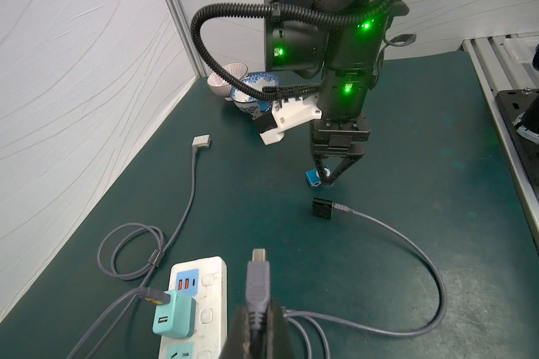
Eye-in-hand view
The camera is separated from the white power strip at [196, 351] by 25.5 centimeters.
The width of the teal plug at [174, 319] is 4.5 centimeters.
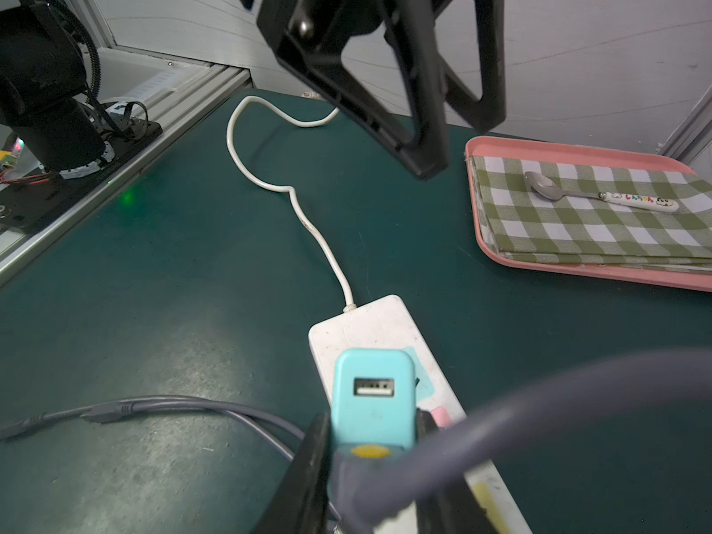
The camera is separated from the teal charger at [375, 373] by 8.4 centimeters.
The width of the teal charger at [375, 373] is 2.3 centimeters.
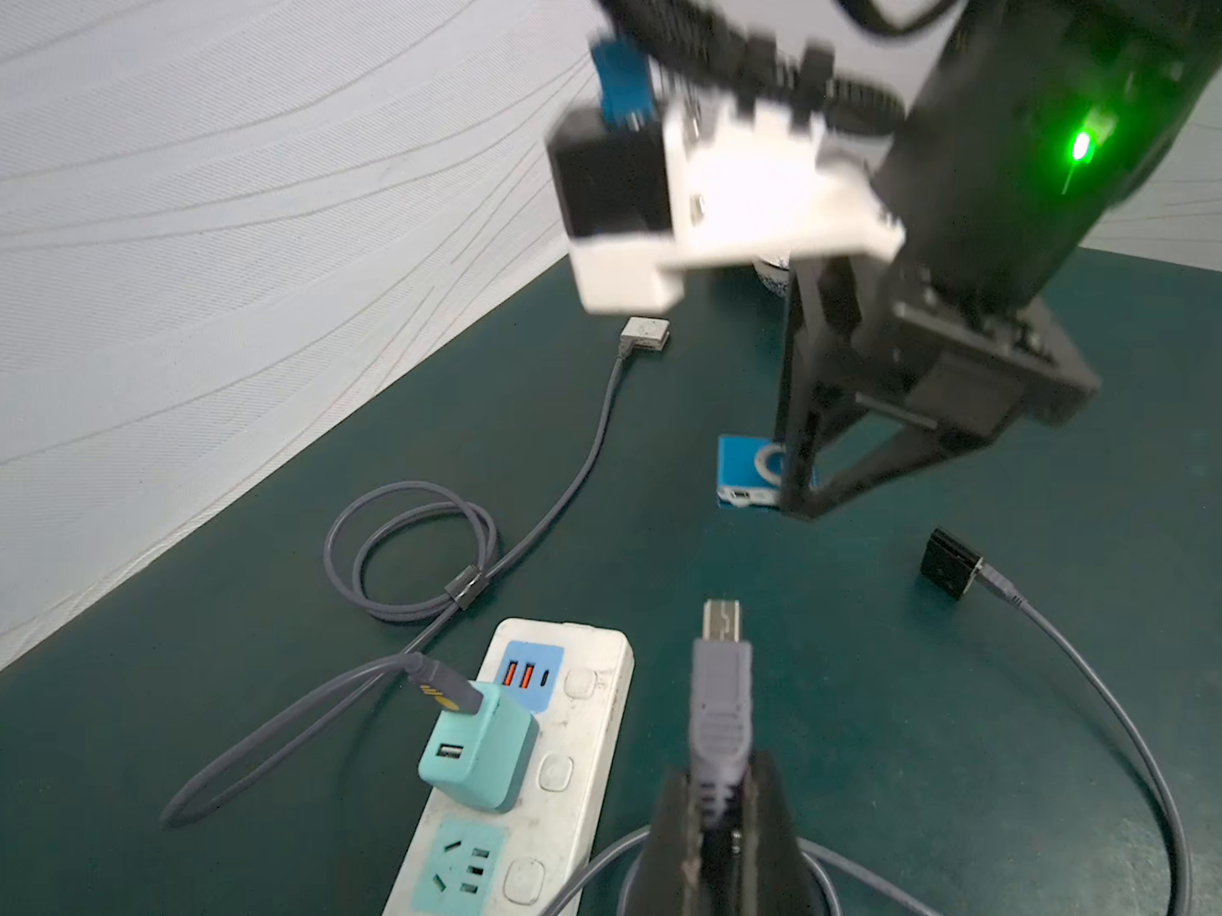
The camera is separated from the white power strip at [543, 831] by 25.3 centimeters.
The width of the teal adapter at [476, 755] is 4.4 centimeters.
